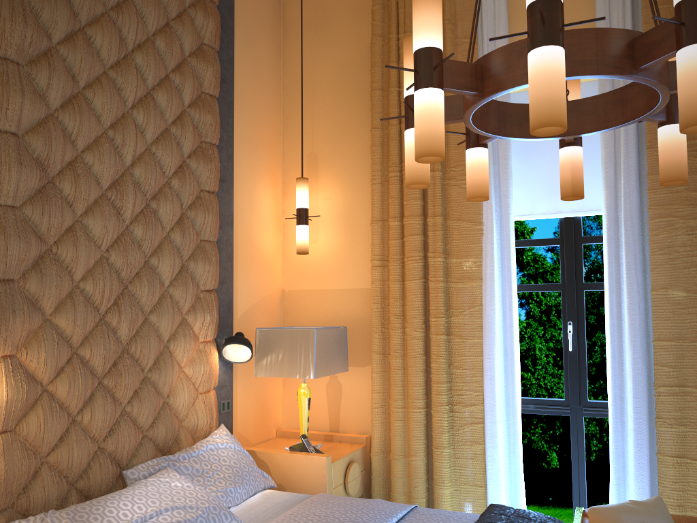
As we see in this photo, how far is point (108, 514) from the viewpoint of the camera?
8.04 ft

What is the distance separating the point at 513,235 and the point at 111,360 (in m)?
2.42

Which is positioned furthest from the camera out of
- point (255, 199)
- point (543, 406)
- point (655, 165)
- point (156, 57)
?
point (255, 199)

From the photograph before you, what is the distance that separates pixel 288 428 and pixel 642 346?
7.95ft

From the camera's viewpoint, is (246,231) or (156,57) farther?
(246,231)

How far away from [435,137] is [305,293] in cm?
279

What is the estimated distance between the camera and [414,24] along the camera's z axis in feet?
5.75

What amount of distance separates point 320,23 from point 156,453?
126 inches

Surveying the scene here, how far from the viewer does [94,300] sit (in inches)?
108

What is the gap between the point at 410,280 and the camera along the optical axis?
12.6 feet

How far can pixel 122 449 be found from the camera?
285 cm

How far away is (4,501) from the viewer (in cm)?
230

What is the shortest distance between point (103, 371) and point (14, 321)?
1.76 ft

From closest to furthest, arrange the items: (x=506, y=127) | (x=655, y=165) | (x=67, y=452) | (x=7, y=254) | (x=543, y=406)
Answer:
(x=506, y=127)
(x=7, y=254)
(x=67, y=452)
(x=655, y=165)
(x=543, y=406)

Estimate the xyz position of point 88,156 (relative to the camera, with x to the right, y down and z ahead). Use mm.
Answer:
(-1181, -533, 2745)

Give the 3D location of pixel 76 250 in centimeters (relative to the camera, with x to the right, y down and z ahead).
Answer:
(-119, -10, 264)

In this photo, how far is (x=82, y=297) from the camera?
267 cm

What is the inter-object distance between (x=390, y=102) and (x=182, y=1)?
55.4 inches

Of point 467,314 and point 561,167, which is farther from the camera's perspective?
point 467,314

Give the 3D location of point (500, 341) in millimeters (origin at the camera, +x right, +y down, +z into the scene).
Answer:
(935, 414, 3710)

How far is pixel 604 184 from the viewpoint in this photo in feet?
11.6

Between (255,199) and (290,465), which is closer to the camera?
(290,465)

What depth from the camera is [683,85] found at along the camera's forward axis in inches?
57.6
